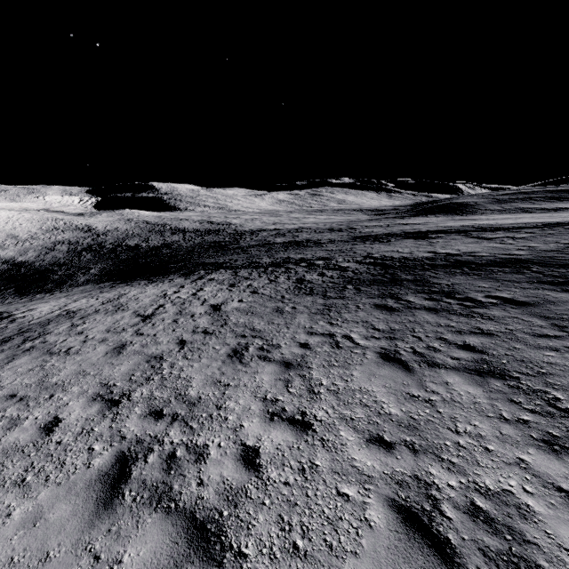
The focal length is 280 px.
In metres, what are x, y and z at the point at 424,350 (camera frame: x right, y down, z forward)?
(3.53, 1.67, 7.16)

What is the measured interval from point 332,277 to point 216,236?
58.6 metres

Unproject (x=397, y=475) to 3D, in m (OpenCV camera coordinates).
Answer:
(1.52, 2.55, 3.81)

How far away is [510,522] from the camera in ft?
10.2

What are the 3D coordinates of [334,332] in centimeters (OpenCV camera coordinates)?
(159, 150, 900)

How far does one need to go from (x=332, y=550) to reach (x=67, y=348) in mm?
10646

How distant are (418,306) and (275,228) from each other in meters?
67.6

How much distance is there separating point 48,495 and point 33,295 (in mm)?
48001

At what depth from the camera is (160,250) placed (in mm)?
62281

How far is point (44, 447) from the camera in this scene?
4.88 metres

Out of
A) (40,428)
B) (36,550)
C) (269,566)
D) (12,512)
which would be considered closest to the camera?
(269,566)

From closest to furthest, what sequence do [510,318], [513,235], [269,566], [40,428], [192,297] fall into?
[269,566]
[40,428]
[510,318]
[192,297]
[513,235]

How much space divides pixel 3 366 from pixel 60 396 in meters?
4.08

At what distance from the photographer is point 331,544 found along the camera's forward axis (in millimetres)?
3039

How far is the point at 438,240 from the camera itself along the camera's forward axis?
80.2 feet

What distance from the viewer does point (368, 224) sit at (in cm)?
5978

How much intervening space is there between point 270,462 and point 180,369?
13.5 feet

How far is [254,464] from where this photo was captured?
417 centimetres

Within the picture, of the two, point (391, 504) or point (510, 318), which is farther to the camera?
point (510, 318)

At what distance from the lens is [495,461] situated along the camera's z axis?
387 cm

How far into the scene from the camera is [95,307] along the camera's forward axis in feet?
56.9

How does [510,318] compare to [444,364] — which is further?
[510,318]

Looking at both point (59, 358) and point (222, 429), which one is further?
point (59, 358)
